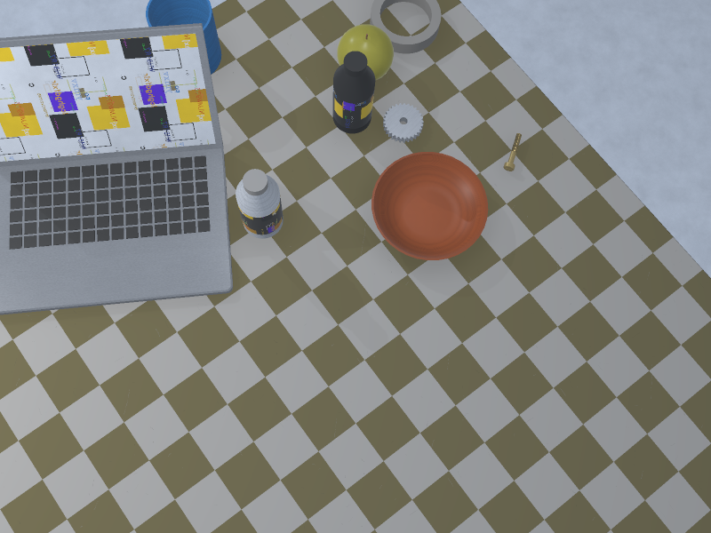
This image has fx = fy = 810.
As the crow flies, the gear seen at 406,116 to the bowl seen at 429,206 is 0.137 meters.
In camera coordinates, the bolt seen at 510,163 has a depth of 1.127 meters.
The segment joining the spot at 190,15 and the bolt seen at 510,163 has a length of 0.499 meters.
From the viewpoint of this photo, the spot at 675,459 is 1.026 meters away.
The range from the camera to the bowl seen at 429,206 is 1.115 meters.
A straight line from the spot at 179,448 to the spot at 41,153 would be 0.439 meters long.
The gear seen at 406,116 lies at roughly 1.147 meters from the camera.
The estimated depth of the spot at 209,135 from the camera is 1.103 meters.
